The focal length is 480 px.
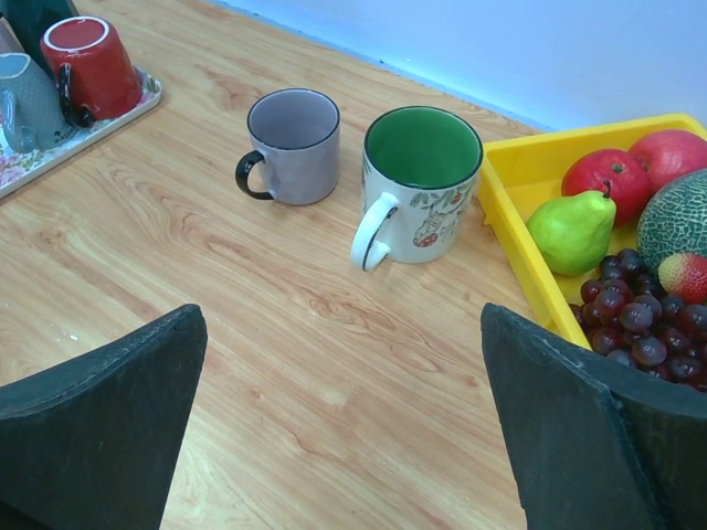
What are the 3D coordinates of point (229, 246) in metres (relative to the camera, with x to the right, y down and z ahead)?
(-0.126, -0.019, 0.477)

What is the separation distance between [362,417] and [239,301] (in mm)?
156

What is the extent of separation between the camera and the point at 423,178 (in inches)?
18.82

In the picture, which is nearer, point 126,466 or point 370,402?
point 126,466

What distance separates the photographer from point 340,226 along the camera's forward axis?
49.3cm

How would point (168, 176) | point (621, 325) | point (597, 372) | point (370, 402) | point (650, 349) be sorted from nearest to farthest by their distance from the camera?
point (597, 372) → point (650, 349) → point (621, 325) → point (370, 402) → point (168, 176)

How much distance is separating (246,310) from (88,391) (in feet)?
1.180

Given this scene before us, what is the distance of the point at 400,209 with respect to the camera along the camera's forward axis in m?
0.400

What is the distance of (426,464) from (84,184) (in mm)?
457

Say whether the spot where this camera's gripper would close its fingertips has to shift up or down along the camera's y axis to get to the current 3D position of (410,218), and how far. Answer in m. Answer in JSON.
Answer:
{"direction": "up", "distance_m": 0.057}

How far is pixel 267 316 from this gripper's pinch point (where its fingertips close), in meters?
0.296

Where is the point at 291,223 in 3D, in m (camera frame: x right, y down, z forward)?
(-0.065, -0.043, 0.494)

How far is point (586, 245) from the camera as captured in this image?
1.360ft

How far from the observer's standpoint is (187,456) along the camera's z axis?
0.368 m

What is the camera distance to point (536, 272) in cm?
39.4

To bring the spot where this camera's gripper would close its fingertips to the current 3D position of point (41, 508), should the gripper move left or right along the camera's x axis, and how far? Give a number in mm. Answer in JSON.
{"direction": "left", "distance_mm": 39}

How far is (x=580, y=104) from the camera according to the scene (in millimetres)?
562

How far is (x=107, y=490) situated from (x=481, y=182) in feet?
1.442

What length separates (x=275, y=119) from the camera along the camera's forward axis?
0.487 m

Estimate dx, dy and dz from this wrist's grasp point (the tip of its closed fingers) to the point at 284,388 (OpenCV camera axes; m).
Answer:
(-0.050, 0.087, 0.250)

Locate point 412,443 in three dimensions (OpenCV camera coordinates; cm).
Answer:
(4.7, 14.1, 37.7)

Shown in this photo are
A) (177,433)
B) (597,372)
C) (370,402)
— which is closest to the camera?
(597,372)

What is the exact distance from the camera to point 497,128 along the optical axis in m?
0.579

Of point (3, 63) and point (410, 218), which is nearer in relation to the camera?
point (410, 218)

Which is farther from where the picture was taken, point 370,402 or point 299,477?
point 370,402

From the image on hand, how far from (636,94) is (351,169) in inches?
12.75

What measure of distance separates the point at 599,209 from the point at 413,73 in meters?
0.363
